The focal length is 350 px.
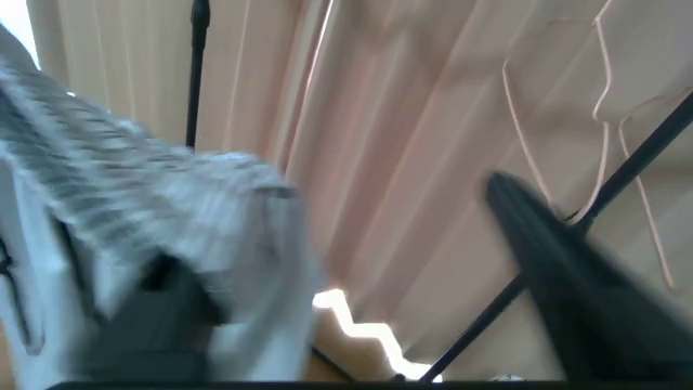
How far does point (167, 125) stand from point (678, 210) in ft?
4.060

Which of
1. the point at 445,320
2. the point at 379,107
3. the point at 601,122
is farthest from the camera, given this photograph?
the point at 445,320

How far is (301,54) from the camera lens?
30.59 inches

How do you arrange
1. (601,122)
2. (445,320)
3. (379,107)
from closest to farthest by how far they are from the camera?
1. (601,122)
2. (379,107)
3. (445,320)

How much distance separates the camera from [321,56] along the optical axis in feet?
2.428

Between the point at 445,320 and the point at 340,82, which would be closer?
the point at 340,82

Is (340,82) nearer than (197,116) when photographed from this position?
Yes

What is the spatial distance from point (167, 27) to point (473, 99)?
77.0cm

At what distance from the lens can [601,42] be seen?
544mm

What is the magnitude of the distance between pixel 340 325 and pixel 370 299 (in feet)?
0.450

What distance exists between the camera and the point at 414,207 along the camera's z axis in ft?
2.729

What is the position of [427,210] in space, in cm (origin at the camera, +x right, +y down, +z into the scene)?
(19.3, 3.3, 81.8)

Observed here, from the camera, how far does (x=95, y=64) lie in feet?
3.493

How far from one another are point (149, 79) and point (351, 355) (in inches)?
38.73

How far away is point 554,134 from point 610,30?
0.578 ft

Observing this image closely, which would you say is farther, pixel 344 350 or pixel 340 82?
pixel 344 350

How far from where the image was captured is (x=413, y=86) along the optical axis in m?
0.680

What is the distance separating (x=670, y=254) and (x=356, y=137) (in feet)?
2.165

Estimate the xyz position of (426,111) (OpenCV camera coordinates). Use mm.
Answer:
(166, -174, 712)

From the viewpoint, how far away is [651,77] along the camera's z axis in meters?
0.541

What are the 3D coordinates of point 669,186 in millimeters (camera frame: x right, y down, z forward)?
(573, -17, 606)

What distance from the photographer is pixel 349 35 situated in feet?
2.267

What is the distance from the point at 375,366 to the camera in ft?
3.281
